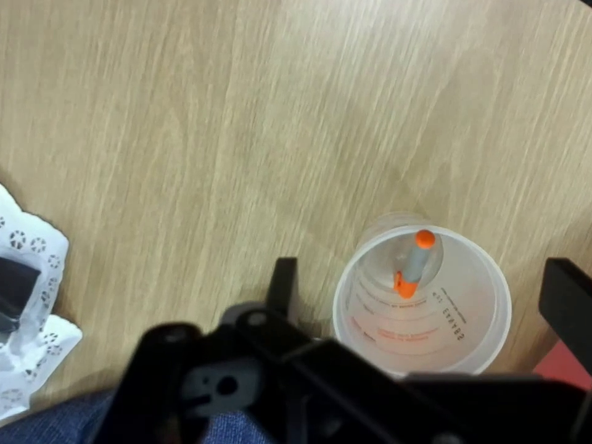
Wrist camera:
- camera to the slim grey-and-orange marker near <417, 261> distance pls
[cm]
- I'd say 28.3 centimeters.
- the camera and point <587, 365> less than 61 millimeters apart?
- no
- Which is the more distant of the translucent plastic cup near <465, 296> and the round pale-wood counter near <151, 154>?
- The round pale-wood counter is further away.
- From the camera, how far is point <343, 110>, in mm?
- The depth is 318 millimeters.
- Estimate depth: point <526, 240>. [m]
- Close to 0.323 meters.
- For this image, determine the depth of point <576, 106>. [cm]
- About 30.1 centimeters.
